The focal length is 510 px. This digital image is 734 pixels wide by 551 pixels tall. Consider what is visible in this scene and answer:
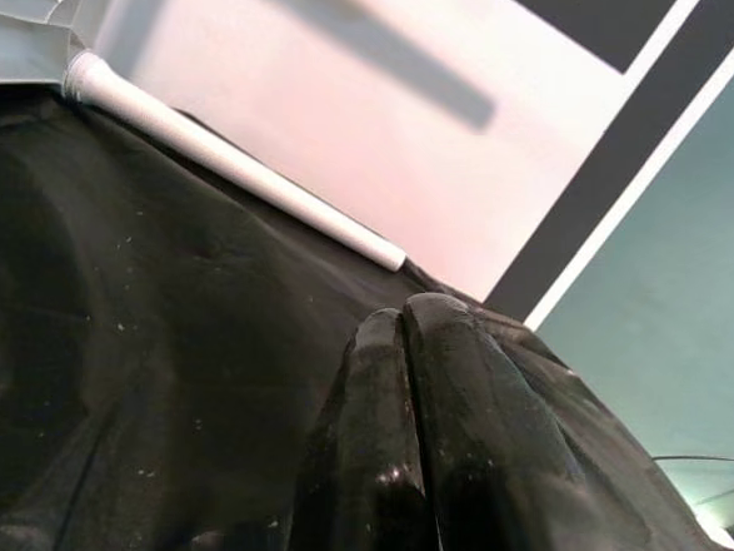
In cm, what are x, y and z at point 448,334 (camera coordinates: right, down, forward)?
(1.1, 0.8, 7.1)

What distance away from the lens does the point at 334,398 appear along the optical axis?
67 mm

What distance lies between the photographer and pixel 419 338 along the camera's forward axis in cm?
7.4

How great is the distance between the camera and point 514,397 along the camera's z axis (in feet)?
0.200

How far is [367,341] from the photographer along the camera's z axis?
0.078 meters

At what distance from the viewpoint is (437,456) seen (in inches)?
2.34

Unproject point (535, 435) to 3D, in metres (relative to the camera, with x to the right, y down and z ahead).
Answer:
(0.019, 0.018, 0.057)

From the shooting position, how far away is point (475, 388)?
6.2cm

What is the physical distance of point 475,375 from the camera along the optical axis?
0.209ft

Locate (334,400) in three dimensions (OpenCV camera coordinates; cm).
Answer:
(-0.4, 1.6, 6.6)

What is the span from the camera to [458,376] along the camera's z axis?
64 millimetres

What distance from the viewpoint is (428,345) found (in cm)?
7.2
